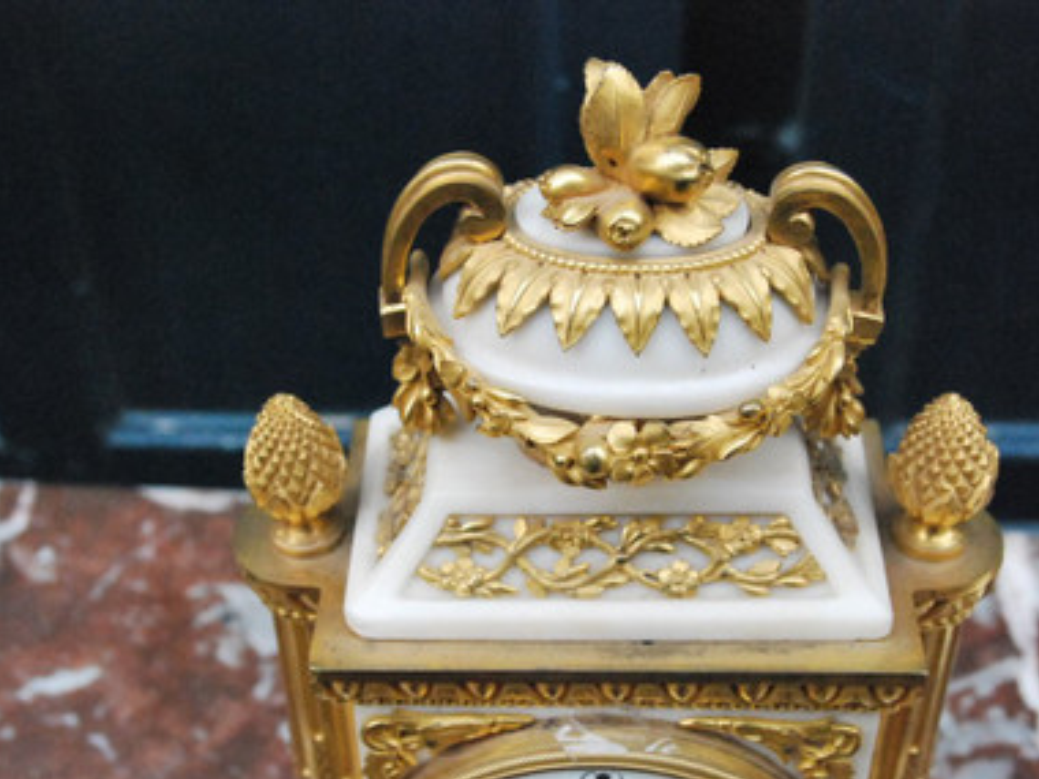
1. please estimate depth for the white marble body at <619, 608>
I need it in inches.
18.2 in
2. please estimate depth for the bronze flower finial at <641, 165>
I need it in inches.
17.3 in
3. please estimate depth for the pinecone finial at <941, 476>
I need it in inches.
18.6 in
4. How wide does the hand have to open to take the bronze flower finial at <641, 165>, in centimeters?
4.9 cm
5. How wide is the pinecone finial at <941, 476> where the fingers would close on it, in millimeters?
27 mm
